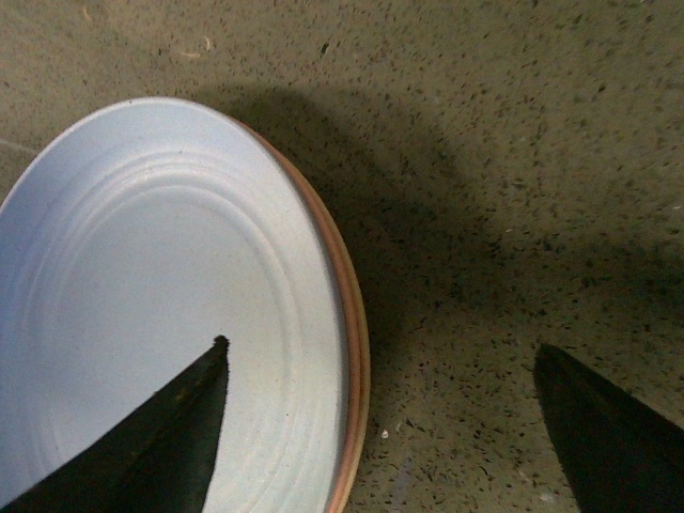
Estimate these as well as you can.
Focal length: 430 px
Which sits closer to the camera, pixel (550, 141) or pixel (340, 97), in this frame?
pixel (550, 141)
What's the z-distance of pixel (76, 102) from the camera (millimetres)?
274 mm
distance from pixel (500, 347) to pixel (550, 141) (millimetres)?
73 mm
